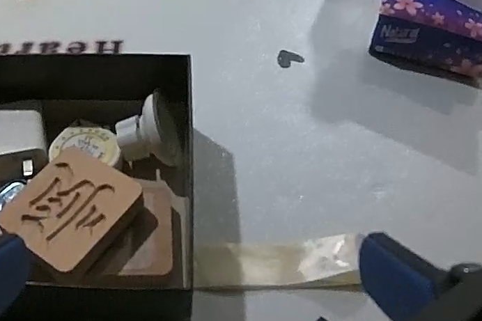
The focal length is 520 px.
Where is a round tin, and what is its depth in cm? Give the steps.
Pixel: (86, 146)
Endpoints: (52, 141), (120, 149)
Apparent size = sqrt((120 - 52)^2 + (149 - 141)^2) = 68 px
True size: about 5.0 cm
Distance from the camera = focal length * true size / apparent size = 520 * 5.0 / 68 = 38.2 cm
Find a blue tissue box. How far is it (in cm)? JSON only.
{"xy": [434, 28], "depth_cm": 43.1}
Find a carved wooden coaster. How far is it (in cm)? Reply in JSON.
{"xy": [72, 212], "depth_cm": 29.9}
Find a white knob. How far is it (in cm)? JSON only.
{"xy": [149, 129], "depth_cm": 34.0}
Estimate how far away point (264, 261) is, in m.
0.32
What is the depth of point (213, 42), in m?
0.48
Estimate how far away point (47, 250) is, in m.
0.28
